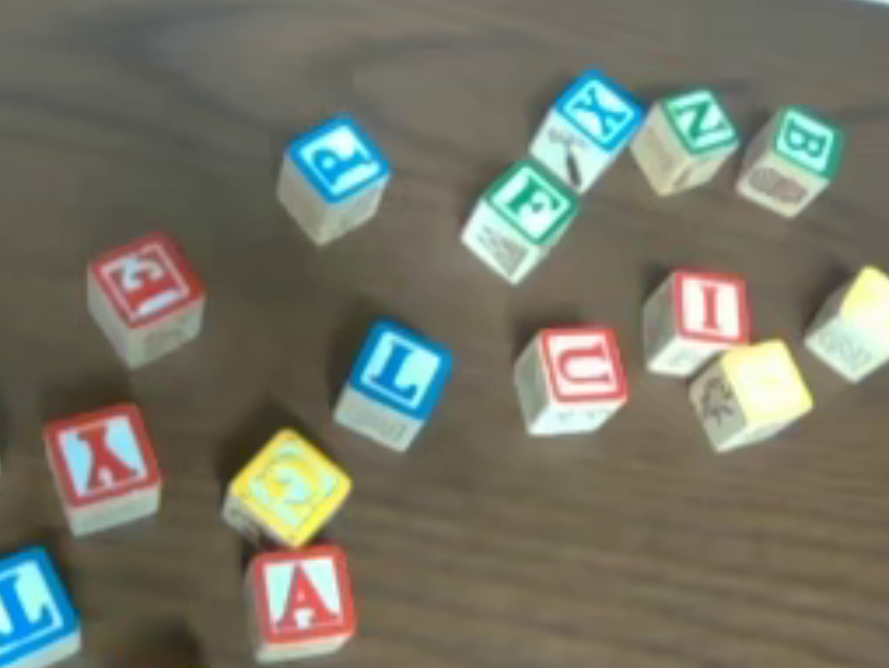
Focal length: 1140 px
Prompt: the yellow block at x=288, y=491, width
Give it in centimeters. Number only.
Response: 3.0

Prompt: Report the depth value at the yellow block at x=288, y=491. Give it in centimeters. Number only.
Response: 37.4

